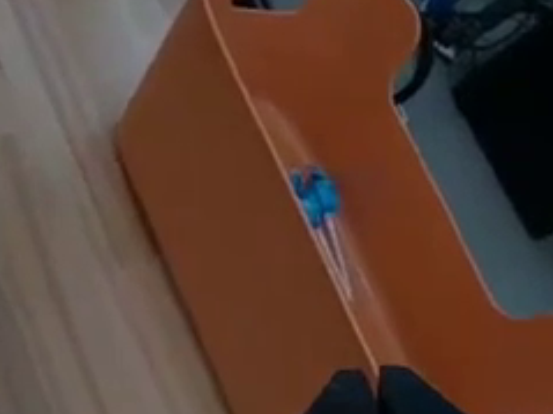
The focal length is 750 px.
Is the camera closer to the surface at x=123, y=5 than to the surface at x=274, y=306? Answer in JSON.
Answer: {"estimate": false}
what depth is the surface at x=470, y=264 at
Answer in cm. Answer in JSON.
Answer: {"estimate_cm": 46.5}
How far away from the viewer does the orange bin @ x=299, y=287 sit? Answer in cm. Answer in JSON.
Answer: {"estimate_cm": 32.5}
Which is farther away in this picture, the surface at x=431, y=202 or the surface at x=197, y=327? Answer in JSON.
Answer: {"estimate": "surface at x=431, y=202"}
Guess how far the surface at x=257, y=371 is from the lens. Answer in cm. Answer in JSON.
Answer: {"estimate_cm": 36.3}
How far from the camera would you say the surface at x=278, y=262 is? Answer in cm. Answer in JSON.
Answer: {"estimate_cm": 33.3}
